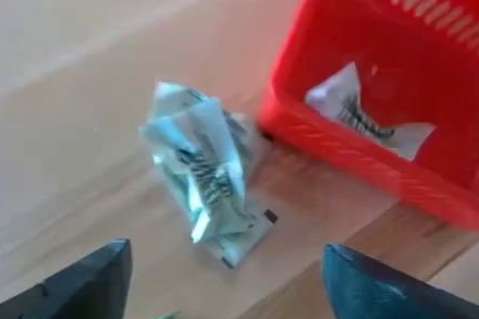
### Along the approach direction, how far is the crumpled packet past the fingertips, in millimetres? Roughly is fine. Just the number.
42

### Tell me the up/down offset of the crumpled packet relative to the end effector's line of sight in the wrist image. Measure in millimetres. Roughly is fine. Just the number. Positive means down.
-16

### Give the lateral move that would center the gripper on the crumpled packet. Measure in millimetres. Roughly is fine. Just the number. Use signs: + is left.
9

